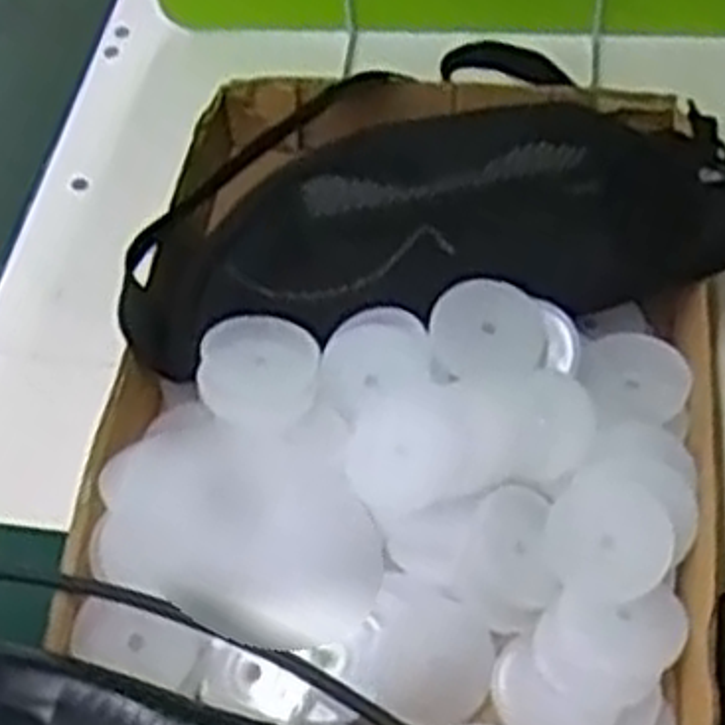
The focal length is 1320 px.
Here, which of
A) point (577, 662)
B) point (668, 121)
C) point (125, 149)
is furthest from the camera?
point (125, 149)

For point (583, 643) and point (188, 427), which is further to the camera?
point (188, 427)

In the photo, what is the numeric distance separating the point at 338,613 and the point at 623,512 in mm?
120

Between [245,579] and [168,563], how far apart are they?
32 mm

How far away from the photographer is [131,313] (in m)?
0.601

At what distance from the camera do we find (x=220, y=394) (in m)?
0.563

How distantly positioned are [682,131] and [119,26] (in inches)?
13.48

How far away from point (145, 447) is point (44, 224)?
0.190m

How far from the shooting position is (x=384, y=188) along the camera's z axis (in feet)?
1.972

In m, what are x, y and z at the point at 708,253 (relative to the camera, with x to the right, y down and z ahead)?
(0.159, -0.050, 0.610)

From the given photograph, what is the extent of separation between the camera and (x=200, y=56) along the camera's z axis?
747 millimetres

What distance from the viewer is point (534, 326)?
0.572 m

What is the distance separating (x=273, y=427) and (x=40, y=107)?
1.082ft

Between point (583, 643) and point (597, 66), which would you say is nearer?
point (583, 643)

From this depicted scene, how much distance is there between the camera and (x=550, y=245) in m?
0.614

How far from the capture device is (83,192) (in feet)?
2.321

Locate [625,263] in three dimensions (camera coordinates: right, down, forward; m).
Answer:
(0.122, -0.046, 0.613)

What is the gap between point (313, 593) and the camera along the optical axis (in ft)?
1.701

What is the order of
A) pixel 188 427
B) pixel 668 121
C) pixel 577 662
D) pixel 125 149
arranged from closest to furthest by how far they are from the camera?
pixel 577 662 → pixel 188 427 → pixel 668 121 → pixel 125 149

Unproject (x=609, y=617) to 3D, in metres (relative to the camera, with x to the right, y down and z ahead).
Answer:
(0.097, 0.100, 0.508)

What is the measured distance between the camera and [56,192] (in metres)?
0.715

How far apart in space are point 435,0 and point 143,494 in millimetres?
347

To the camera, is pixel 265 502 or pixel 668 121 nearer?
pixel 265 502
